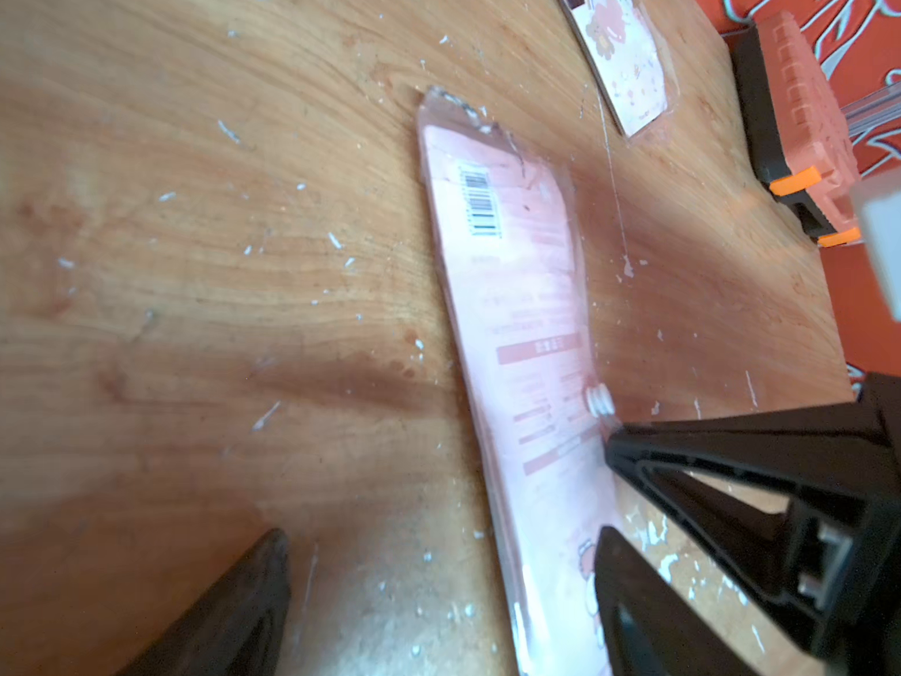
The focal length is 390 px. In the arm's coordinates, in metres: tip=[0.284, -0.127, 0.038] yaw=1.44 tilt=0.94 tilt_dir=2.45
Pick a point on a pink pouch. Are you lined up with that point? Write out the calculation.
Pink pouch: pixel (500, 200)
Going straight down, the gripper lands at: (389, 530)
Offset right in the picture ≈ 0.046 m
Offset up in the picture ≈ 0.117 m
Picture right, in the arm's axes = (cos(yaw), sin(yaw)) = (cos(1.44), sin(1.44)) = (0.130, 0.991)
Picture up, in the arm's axes = (-sin(yaw), cos(yaw)) = (-0.991, 0.130)
Move = offset right × picture right + offset up × picture up = 0.046 × (0.130, 0.991) + 0.117 × (-0.991, 0.130) = (-0.110, 0.061) m
New position = tip + move = (0.284, -0.127) + (-0.110, 0.061) = (0.174, -0.066) m
Length of the move = √((-0.110)² + 0.061²) = 0.126 m
Lined up (within 0.02 m)? 0.126 ≥ 0.02, so no
